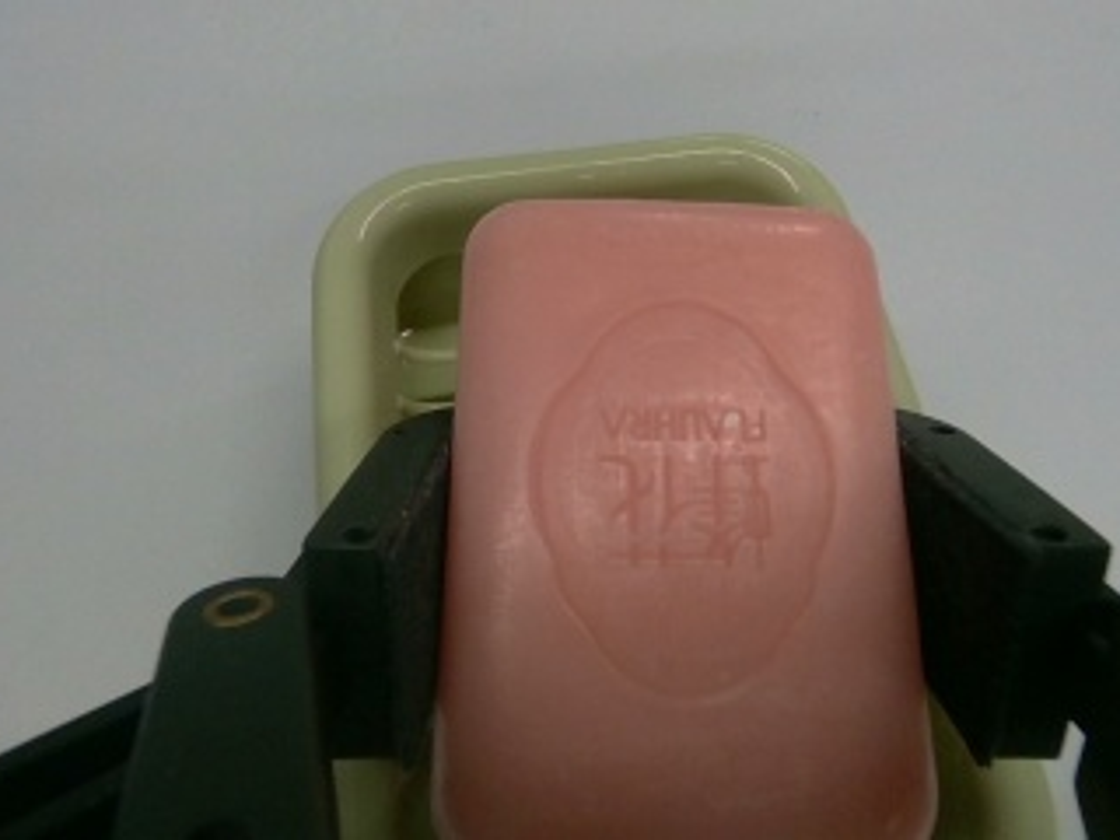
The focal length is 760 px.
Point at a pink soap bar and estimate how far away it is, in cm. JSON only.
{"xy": [684, 684], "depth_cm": 7.4}
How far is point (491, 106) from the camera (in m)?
0.167
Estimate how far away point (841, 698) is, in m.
0.075
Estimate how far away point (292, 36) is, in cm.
17.3
